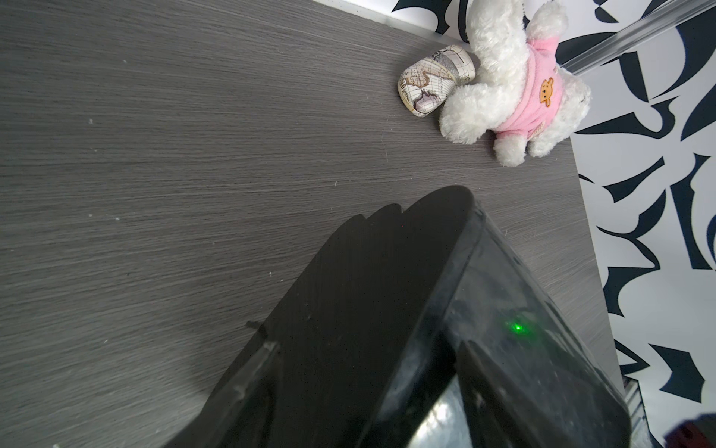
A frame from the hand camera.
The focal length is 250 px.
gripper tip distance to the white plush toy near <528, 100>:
17.1 inches
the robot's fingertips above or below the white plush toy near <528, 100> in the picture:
below
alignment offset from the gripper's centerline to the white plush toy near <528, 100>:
right by 9.8 inches; up by 2.5 inches
